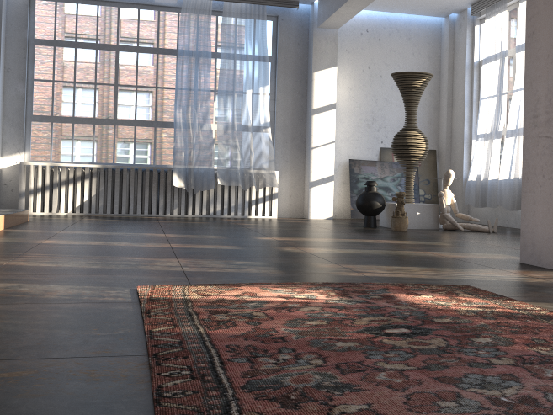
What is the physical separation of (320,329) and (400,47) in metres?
12.2

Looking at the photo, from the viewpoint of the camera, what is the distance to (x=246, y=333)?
270cm

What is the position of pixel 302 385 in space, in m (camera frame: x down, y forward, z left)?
(0.47, 2.01, -0.07)

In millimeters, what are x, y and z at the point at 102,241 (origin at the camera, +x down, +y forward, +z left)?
(310, 7166, 1614)

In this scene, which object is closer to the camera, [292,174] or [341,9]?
[341,9]

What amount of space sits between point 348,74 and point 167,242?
7.77m

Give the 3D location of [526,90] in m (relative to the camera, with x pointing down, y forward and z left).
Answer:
(-0.92, 5.68, -1.96)

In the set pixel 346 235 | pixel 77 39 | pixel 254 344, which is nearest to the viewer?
pixel 254 344

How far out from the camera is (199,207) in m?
13.3

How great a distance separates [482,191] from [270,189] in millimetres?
3773

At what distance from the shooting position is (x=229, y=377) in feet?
6.88

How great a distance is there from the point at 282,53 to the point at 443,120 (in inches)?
132

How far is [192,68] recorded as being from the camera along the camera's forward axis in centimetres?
1336

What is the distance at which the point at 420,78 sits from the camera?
10.9 metres

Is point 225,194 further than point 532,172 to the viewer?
Yes

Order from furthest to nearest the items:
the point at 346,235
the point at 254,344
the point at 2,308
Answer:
1. the point at 346,235
2. the point at 2,308
3. the point at 254,344

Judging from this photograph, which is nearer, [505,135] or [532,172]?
[532,172]

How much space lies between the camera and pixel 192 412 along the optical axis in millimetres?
1784

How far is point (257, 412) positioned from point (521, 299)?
2.34m

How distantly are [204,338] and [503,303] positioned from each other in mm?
1628

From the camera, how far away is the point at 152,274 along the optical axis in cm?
459

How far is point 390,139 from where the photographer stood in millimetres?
14231

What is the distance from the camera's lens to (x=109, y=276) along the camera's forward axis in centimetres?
443
